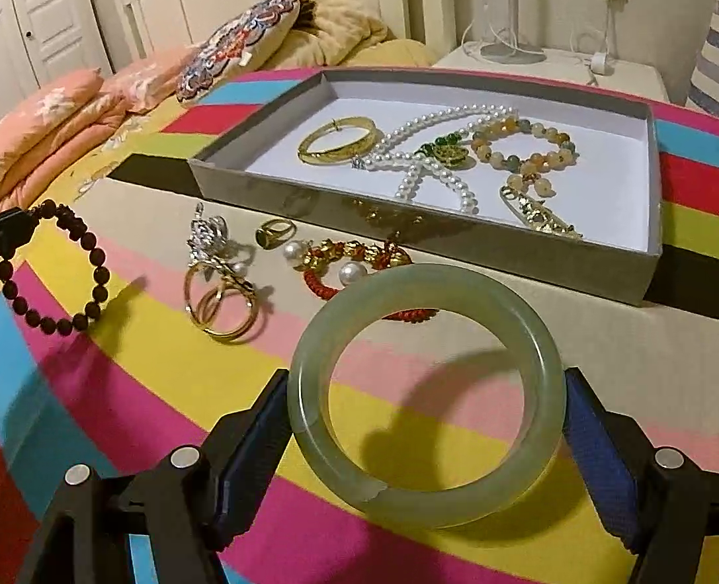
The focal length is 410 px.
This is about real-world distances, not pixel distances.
The segment joining the spot at pixel (691,18) and the spot at pixel (529,427) has a length of 1048 mm.
Relative to the camera, the spot at pixel (713,99) sits at a depth of 431 mm.
From the spot at pixel (548,151) to the spot at pixel (569,55) it is 787 mm.
The distance from the camera to the spot at pixel (548,151) comes out to 221 mm.
The distance from the camera to the spot at pixel (571,252) is 151 mm.
